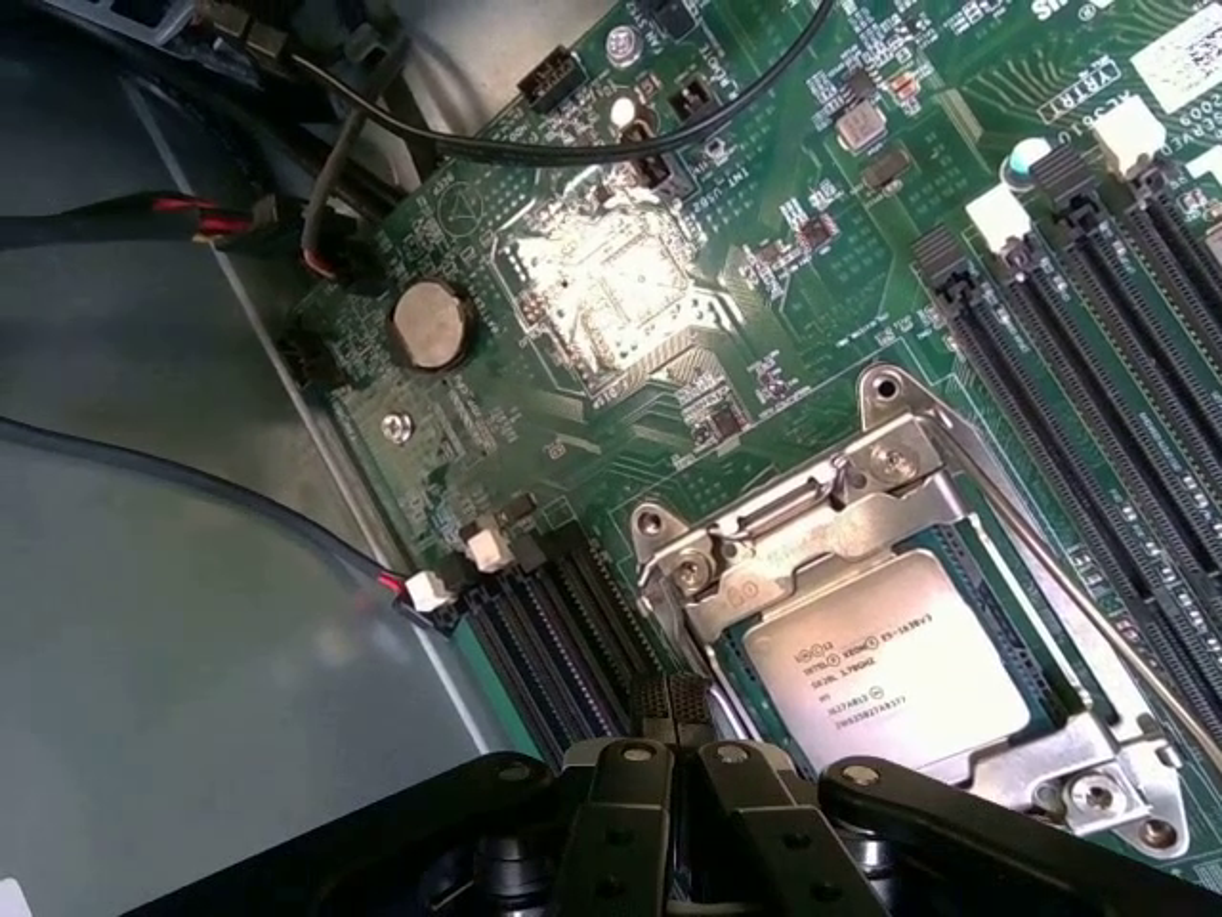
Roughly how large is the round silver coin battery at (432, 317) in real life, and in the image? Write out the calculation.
Real size ~ 2.1 cm
Opposite edges: (421, 370), (441, 279)
Size in pixels = sqrt((441 - 421)**2 + (370 - 279)**2) = 93 px
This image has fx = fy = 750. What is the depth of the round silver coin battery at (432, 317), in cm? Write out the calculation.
Depth = focal length * real size / size in pixels = 750 * 2.1 / 93 = 16.9 cm
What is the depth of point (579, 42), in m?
0.156
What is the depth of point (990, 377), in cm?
13.1
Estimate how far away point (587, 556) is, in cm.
16.6
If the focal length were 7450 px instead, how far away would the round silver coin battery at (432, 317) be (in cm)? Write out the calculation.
Depth = focal length * real size / size in pixels = 7450 * 2.1 / 93 = 168.2 cm
